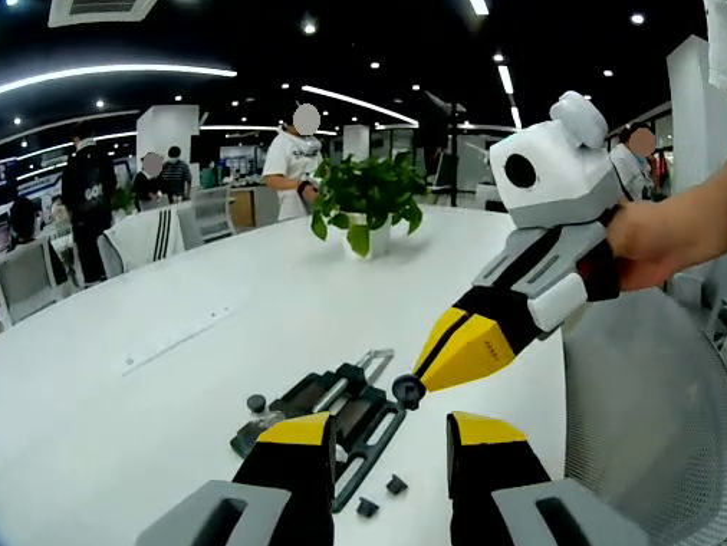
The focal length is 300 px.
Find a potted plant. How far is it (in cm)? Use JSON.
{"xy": [367, 196], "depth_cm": 75.4}
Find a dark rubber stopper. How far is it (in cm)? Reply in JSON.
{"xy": [408, 390], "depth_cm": 15.2}
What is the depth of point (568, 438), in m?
0.276
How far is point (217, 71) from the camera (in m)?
2.810
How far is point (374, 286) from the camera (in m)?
0.677
